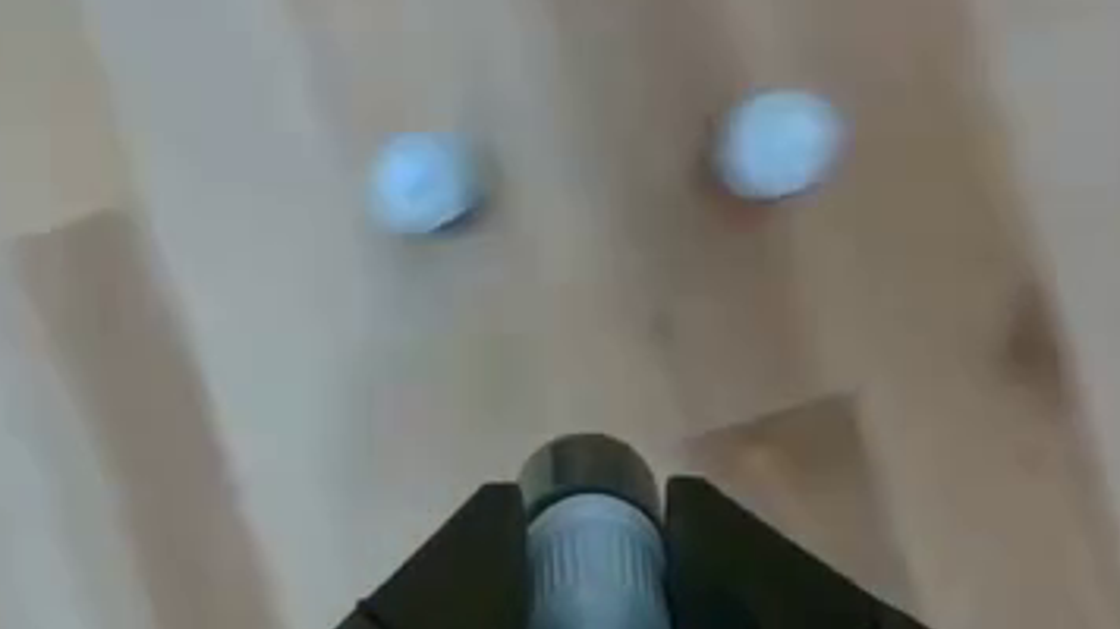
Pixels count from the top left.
the white cap at (788, 136) - width (centimeters)	2.0
